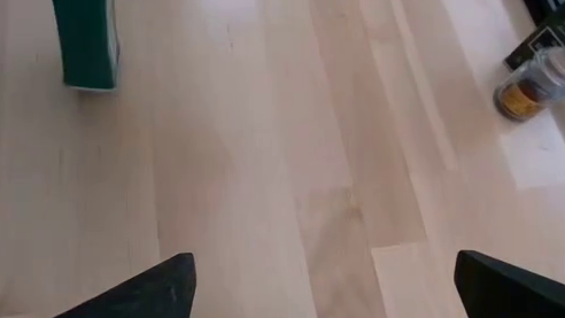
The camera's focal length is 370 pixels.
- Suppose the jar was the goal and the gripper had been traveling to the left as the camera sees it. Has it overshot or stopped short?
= overshot
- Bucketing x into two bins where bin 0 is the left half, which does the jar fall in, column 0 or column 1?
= column 1
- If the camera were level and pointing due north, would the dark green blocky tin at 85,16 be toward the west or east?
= west
